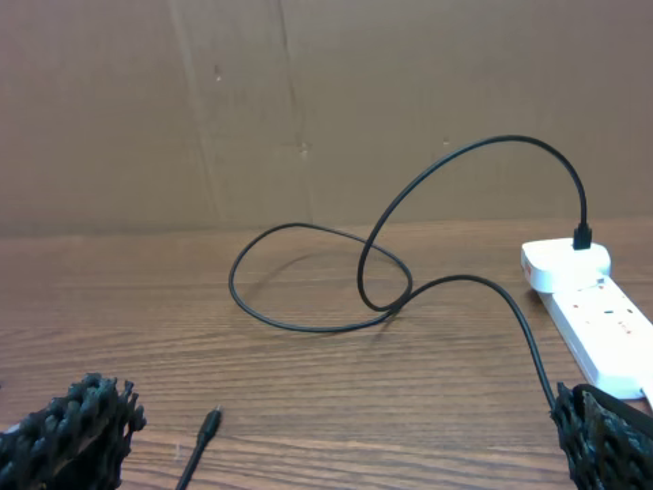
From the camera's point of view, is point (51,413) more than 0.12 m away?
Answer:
no
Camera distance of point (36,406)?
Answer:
About 0.382 m from the camera.
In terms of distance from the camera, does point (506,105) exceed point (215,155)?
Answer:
no
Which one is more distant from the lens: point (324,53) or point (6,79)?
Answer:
Point (6,79) is more distant.
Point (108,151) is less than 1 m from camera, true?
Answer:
yes
